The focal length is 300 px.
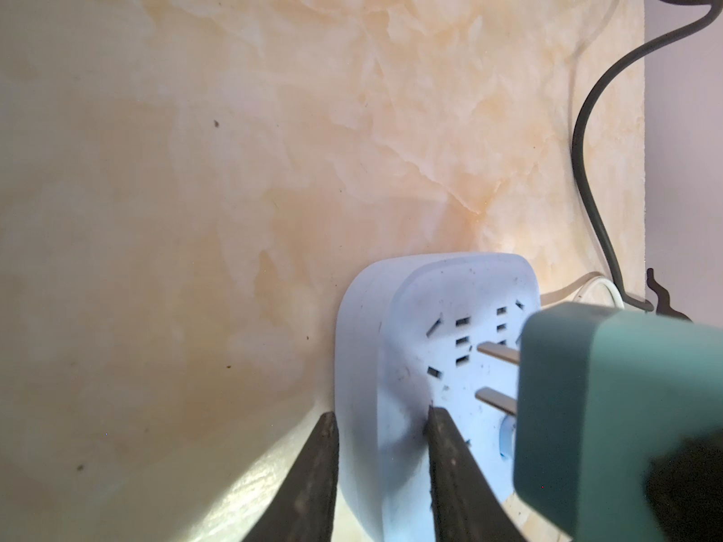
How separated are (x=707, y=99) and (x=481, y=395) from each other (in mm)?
481

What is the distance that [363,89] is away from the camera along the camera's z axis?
11.5 centimetres

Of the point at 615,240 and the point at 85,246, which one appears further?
the point at 615,240

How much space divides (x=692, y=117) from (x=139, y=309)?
556 millimetres

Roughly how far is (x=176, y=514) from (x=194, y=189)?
8.4 centimetres

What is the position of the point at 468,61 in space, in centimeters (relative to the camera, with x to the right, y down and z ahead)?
(5.5, -10.0, 14.9)

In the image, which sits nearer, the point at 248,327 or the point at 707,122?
the point at 248,327

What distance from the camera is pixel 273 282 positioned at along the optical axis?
10.0cm

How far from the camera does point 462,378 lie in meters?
0.106

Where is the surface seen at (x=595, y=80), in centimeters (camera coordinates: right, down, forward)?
(20.0, -15.3, 24.3)

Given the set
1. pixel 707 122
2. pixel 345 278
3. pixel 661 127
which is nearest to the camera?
pixel 345 278

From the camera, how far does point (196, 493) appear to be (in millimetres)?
91

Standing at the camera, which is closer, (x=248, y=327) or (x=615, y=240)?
(x=248, y=327)

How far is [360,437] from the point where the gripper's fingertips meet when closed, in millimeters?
5

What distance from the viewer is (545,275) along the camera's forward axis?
0.203 meters

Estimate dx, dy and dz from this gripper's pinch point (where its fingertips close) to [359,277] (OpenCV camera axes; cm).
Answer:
(-0.6, -4.5, 1.7)

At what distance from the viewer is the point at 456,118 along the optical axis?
0.479 feet

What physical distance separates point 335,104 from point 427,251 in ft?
0.227

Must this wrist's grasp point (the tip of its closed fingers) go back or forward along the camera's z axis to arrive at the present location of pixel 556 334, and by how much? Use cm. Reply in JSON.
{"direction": "back", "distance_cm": 3.7}

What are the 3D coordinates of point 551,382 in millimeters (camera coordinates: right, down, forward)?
(38, 21, 59)

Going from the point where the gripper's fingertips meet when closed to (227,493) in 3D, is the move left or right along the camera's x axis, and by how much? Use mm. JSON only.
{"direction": "left", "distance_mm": 45}

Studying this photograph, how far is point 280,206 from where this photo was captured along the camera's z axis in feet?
0.327

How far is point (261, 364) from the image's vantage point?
9.9 cm

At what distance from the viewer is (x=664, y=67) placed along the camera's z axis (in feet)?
1.152

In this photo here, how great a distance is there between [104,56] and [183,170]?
2.8cm

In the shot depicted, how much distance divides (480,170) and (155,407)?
6.42 inches

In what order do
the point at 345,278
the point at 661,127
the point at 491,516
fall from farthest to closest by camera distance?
the point at 661,127, the point at 345,278, the point at 491,516
